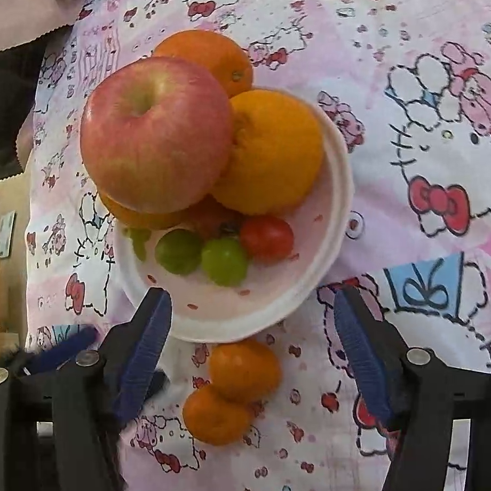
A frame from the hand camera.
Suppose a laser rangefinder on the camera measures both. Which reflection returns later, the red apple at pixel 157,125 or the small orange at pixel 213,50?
the small orange

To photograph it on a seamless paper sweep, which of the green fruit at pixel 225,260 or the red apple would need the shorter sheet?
the green fruit

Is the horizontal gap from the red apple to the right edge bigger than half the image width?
yes

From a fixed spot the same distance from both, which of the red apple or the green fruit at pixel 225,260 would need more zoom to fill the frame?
the green fruit

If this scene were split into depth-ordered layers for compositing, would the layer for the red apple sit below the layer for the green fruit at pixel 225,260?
no

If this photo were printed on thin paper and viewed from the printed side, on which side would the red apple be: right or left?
left

